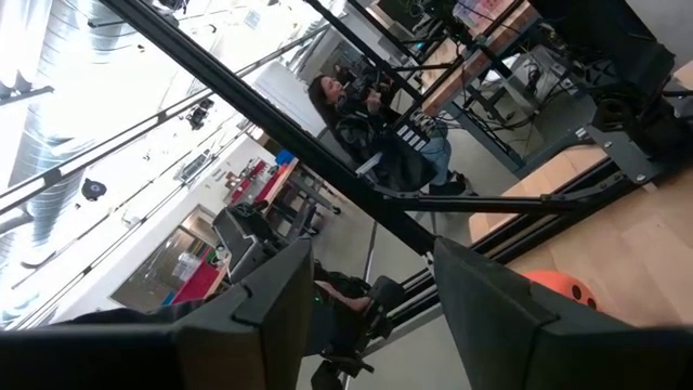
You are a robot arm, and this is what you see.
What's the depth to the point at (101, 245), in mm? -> Estimated at 4255 mm.
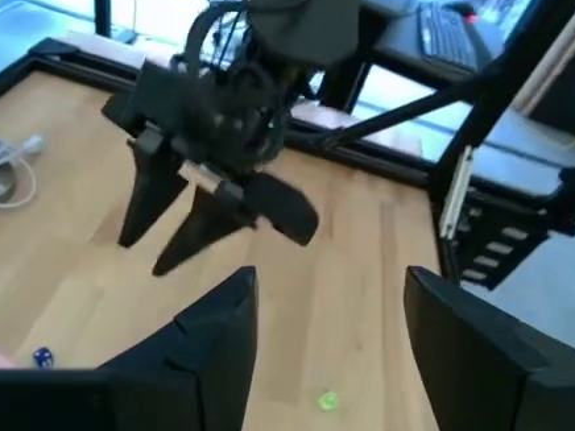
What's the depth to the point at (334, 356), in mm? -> Estimated at 504 mm.
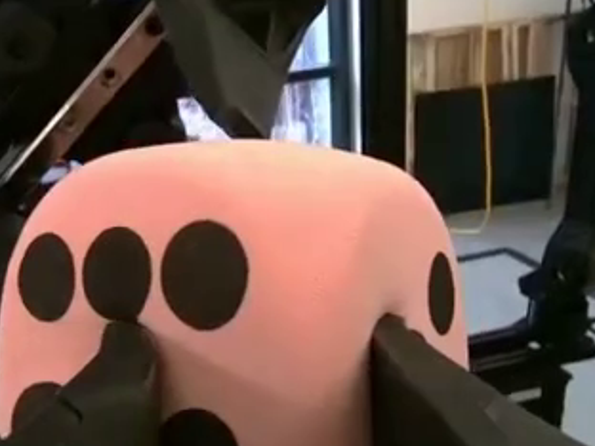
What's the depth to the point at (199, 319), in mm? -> Estimated at 101 mm.
